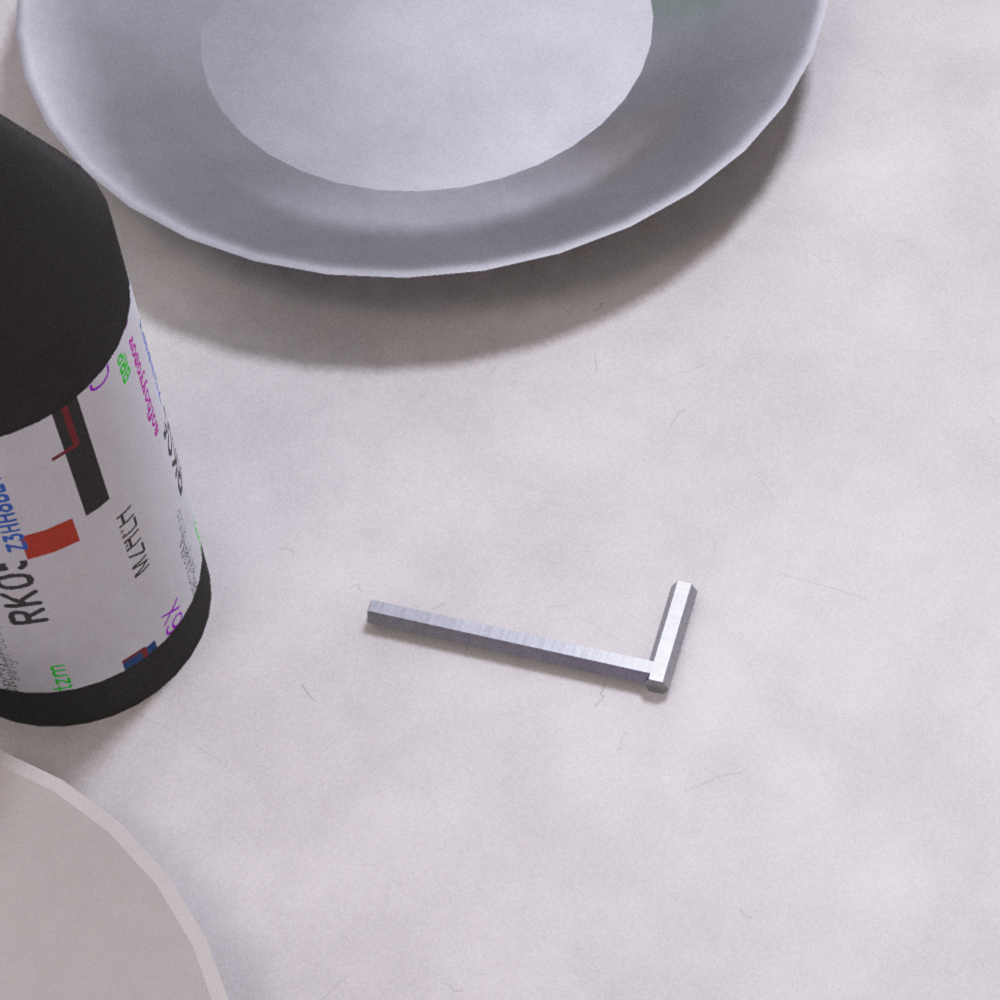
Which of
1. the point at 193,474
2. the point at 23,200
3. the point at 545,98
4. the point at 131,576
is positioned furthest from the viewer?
the point at 545,98

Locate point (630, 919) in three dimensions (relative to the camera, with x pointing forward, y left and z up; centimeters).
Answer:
(49.9, -2.7, -8.7)

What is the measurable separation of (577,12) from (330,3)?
6.8 centimetres

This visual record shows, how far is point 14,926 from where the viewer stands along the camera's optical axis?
1.624 ft

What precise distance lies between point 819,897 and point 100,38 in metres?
0.304

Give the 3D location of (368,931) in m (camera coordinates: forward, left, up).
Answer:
(0.501, 0.027, -0.090)

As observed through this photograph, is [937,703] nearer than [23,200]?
No

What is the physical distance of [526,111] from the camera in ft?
2.070

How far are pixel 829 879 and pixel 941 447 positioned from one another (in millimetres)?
117

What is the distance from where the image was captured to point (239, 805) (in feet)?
1.706

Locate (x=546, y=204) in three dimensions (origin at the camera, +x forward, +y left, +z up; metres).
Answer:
(0.600, -0.012, 0.074)

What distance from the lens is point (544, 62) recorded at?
641mm

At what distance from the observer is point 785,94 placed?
1.975 feet

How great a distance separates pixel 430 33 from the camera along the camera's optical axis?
650 mm

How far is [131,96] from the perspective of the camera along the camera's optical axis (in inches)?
24.79

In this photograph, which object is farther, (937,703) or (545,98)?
(545,98)

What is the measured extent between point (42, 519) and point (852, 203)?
241 mm

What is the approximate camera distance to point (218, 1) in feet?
2.170

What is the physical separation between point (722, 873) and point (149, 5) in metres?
0.297

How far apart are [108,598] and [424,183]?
0.166 metres

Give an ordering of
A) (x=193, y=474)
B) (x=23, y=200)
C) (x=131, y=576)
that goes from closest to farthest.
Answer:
(x=23, y=200) → (x=131, y=576) → (x=193, y=474)

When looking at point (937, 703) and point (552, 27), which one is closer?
point (937, 703)

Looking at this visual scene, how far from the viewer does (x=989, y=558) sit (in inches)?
21.52
